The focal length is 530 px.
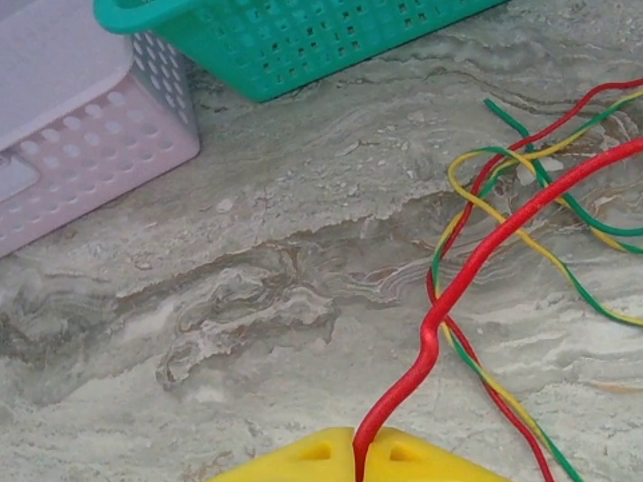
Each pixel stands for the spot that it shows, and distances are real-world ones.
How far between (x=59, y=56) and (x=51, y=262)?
0.221 meters

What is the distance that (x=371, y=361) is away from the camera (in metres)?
0.243

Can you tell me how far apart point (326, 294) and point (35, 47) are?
415 mm

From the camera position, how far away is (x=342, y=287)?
0.876 ft

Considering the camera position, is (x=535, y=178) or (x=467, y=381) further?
(x=535, y=178)

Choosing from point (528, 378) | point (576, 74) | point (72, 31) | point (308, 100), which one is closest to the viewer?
point (528, 378)

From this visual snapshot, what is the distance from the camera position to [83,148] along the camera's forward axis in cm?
31.7

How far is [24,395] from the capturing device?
315 millimetres

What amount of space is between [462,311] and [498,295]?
18 mm

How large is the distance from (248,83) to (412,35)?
0.104 m

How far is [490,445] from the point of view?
0.206m

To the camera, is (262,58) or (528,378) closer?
(528,378)

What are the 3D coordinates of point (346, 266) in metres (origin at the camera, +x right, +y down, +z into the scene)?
(0.013, 0.013, 0.272)

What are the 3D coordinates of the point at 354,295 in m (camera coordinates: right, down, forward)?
(0.017, 0.028, 0.262)

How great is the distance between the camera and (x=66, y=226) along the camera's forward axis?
0.373 metres

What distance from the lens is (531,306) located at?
8.90 inches

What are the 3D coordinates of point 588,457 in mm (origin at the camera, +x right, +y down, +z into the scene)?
(103, 83, 191)

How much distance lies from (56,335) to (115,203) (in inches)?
3.71

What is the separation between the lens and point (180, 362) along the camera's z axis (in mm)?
284

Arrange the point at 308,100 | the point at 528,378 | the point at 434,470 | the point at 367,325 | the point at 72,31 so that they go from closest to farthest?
the point at 434,470 → the point at 528,378 → the point at 367,325 → the point at 308,100 → the point at 72,31

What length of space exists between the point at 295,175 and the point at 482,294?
0.440 feet

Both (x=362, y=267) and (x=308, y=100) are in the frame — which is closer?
(x=362, y=267)

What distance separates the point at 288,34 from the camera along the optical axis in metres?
0.291
